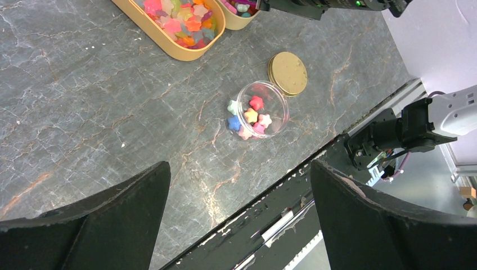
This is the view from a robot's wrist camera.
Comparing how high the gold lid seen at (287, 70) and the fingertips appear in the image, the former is higher.
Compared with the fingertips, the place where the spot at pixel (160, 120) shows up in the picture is higher.
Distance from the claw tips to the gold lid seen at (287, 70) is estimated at 33.8 centimeters.
